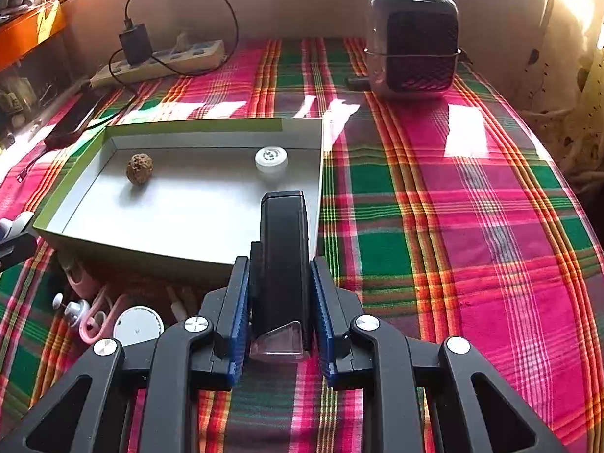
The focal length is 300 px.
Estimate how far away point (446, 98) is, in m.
0.337
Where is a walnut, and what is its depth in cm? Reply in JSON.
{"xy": [141, 165], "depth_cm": 25.9}
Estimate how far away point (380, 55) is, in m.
0.293
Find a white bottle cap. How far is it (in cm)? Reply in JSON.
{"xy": [272, 159], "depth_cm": 24.9}
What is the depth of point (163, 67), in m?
0.447
